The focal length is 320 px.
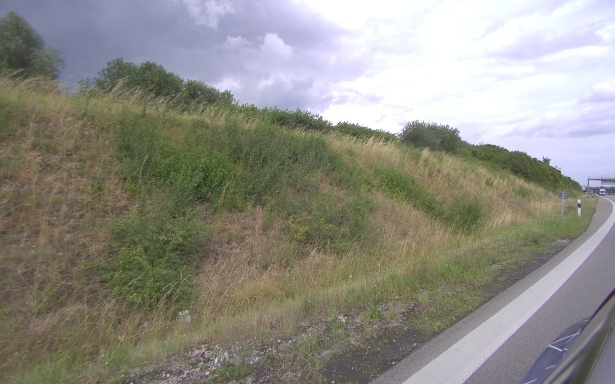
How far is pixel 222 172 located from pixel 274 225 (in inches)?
71.2

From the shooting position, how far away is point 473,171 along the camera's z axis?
25.8 metres

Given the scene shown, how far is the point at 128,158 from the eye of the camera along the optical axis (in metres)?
7.30

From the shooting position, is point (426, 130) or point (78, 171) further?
point (426, 130)

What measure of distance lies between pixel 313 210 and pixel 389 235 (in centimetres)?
293

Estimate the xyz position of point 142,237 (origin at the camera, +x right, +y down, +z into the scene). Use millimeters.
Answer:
(-2556, 745, 5038)

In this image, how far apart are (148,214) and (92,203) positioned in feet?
5.46

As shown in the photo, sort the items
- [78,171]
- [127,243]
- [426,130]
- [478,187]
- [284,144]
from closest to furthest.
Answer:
[127,243] < [78,171] < [284,144] < [478,187] < [426,130]

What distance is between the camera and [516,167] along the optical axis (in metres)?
44.1

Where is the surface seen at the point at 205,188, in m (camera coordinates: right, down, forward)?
(-2.28, 0.02, 7.41)

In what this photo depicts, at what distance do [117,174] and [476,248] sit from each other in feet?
28.9

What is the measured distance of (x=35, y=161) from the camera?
6211 mm

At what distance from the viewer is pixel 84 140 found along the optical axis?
7.44 metres

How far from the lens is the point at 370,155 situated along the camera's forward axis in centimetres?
1692

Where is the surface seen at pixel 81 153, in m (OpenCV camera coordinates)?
(-4.87, -0.74, 6.98)

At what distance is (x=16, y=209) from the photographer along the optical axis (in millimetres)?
5196

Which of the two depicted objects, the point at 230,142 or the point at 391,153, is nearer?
the point at 230,142

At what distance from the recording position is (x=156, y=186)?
7069 mm

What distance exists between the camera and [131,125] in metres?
8.78

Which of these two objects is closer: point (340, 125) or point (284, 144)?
point (284, 144)

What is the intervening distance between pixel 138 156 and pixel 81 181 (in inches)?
58.9

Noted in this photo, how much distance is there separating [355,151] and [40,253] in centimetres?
1371

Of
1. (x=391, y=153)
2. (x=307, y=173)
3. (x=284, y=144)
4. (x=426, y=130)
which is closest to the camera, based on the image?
(x=307, y=173)
